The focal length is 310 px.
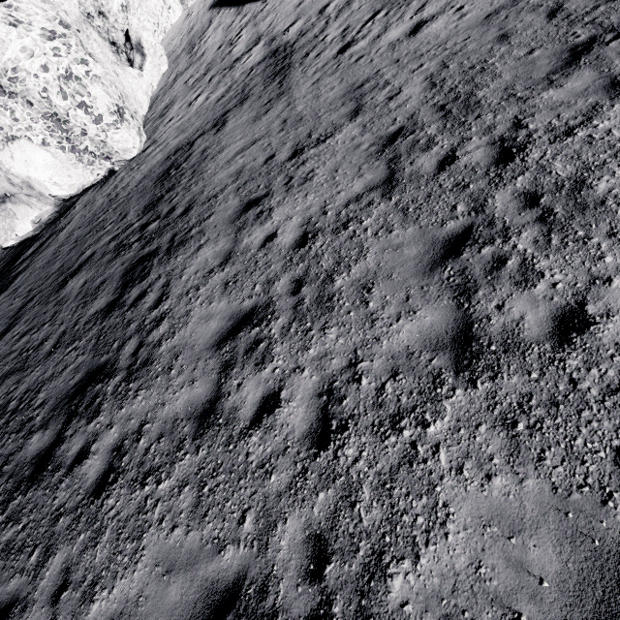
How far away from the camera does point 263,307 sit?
6.11m

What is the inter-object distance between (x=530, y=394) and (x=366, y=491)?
7.01ft

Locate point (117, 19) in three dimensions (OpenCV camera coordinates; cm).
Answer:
(-1714, -2586, 2762)

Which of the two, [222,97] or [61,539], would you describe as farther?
[222,97]

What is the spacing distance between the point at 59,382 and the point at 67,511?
12.3 feet

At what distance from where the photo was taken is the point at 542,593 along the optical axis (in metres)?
2.61

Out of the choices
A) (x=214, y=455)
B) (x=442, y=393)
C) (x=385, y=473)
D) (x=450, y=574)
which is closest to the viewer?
(x=450, y=574)

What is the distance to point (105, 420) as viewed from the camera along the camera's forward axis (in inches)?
245

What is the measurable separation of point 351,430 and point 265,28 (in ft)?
79.0

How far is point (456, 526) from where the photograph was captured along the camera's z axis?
10.1 feet

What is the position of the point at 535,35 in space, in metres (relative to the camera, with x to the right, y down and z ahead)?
(5.53, -6.75, 7.62)

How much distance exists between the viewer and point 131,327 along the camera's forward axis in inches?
308

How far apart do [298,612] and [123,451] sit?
400cm

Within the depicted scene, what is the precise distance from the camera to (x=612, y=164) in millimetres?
4668

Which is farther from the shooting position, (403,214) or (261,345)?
(403,214)

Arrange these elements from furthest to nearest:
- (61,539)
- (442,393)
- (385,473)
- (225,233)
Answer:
(225,233)
(61,539)
(442,393)
(385,473)

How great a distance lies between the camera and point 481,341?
13.0 feet

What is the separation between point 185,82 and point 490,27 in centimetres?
2030

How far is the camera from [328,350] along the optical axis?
489 cm

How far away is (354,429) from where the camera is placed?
403cm

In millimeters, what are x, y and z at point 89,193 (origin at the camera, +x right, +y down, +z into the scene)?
(-13619, -7214, 19156)

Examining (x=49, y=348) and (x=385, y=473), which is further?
(x=49, y=348)

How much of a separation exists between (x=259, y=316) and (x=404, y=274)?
2.80m
